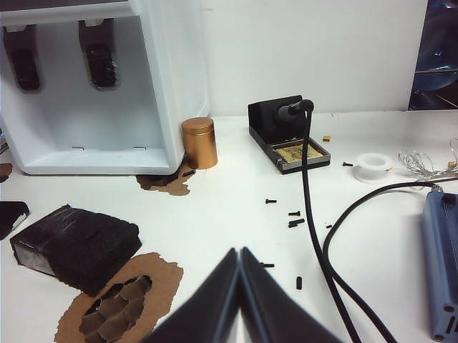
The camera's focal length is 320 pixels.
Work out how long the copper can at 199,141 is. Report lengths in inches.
2.9in
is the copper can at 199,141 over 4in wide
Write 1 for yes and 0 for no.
0
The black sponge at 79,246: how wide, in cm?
7.0cm
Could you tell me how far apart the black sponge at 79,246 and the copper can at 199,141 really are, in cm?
21.4cm
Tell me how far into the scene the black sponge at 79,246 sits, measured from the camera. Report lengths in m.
0.298m
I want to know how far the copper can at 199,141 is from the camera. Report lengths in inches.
18.0in
